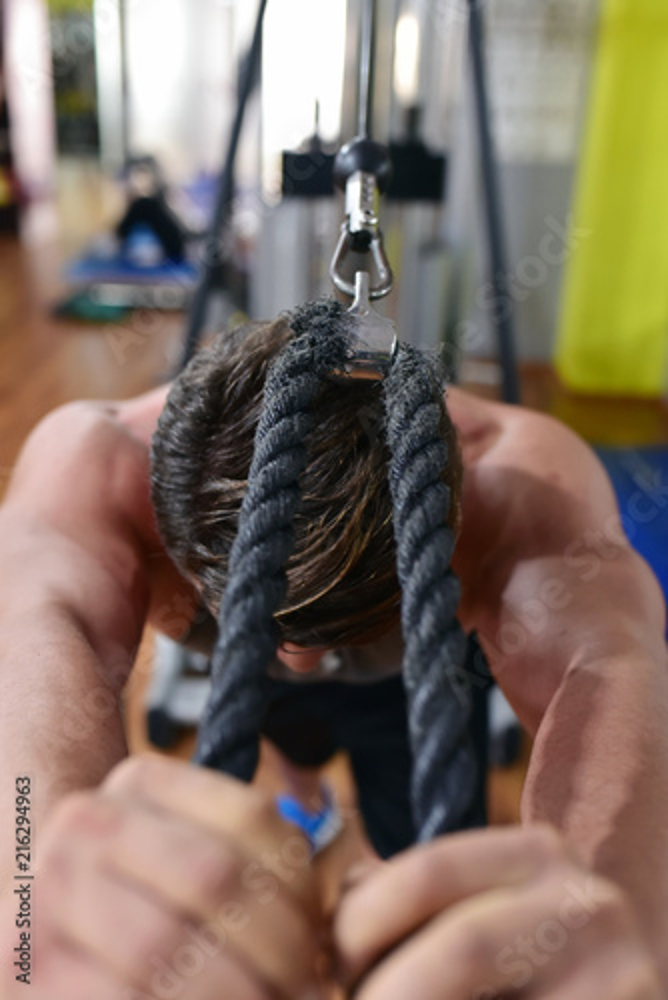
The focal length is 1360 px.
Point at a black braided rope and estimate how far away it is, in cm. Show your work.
Position in the image: (413, 571)
Opposite edges: (321, 303), (421, 839)
Size in the image = sqrt((421 - 321)^2 + (839 - 303)^2) = 545 px
Real size ≈ 27.8 cm
Distance = focal length * real size / size in the image = 1360 * 27.8 / 545 = 69.4 cm
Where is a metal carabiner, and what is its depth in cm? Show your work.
Position in the image: (361, 241)
Opposite edges: (359, 171), (369, 297)
Size in the image = sqrt((369 - 359)^2 + (297 - 171)^2) = 126 px
Real size ≈ 8.7 cm
Distance = focal length * real size / size in the image = 1360 * 8.7 / 126 = 93.9 cm
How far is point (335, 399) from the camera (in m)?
0.92
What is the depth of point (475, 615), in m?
1.23
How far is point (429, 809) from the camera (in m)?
0.66
